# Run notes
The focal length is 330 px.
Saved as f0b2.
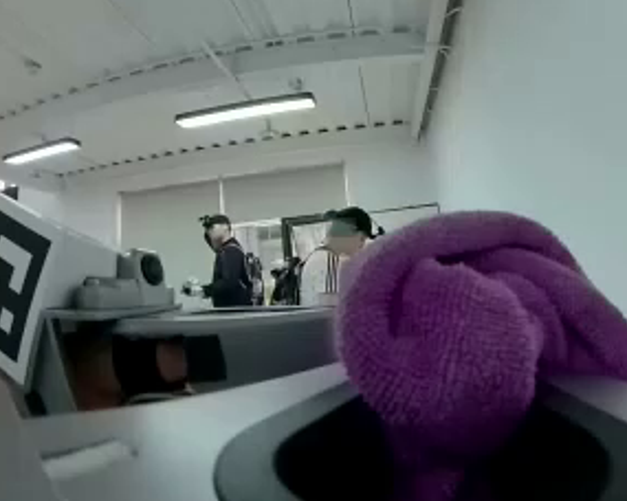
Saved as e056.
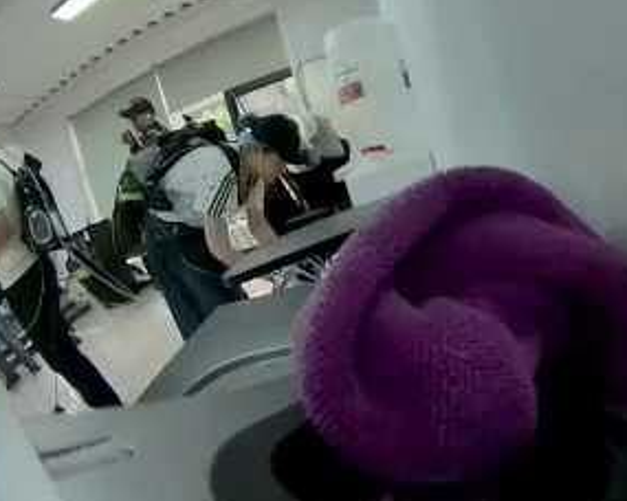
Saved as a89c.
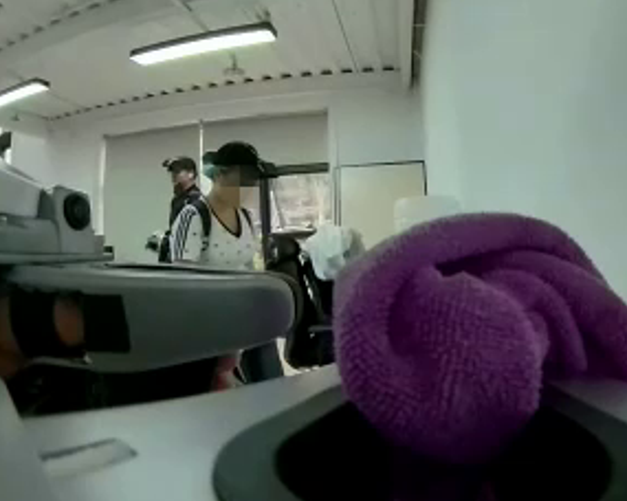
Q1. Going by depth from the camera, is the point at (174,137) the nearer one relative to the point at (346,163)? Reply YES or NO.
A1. NO

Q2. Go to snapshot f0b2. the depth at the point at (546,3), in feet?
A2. about 2.3 feet

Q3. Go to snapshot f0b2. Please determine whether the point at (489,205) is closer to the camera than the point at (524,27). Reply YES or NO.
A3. NO

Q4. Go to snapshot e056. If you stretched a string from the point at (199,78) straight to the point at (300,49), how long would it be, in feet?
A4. about 4.8 feet

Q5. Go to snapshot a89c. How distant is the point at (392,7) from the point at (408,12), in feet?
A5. about 1.2 feet

